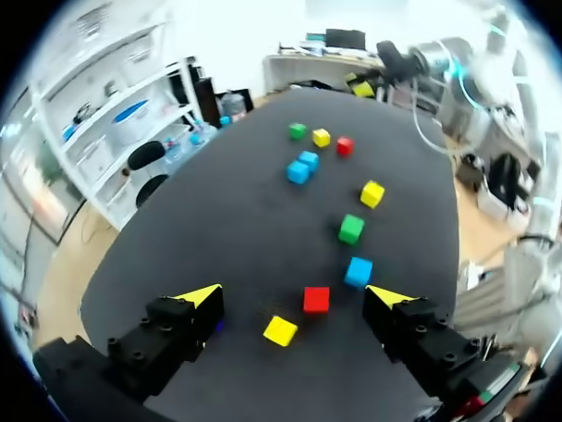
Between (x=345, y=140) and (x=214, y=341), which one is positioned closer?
(x=214, y=341)

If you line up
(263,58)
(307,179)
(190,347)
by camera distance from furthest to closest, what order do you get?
1. (263,58)
2. (307,179)
3. (190,347)

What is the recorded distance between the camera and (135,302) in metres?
0.256

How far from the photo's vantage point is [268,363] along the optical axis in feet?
0.643

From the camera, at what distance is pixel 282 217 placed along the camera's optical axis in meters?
0.336

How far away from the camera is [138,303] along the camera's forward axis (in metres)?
0.255

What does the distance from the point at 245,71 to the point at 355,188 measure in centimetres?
264.2

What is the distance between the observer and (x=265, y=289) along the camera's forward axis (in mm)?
263

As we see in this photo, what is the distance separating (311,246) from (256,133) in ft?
1.252

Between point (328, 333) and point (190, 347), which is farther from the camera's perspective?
point (328, 333)

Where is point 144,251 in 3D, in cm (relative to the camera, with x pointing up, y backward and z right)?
(-7.9, -32.1, -28.1)

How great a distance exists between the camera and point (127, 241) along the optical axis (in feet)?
1.120

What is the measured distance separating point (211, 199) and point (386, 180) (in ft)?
1.215

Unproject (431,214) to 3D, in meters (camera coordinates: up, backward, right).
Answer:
(-0.004, -0.302, 0.296)

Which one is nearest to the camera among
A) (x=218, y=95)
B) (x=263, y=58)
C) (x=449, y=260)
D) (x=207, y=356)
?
(x=207, y=356)

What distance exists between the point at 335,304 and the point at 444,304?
0.610ft

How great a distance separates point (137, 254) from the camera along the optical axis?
0.317 meters

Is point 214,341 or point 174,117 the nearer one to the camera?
point 214,341

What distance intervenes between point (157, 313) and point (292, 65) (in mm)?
3475

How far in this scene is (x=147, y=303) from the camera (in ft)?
0.837

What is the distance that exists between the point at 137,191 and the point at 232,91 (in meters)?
1.458

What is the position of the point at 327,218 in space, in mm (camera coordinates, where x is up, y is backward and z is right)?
(-13, -324, 79)

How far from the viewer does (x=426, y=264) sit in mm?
245
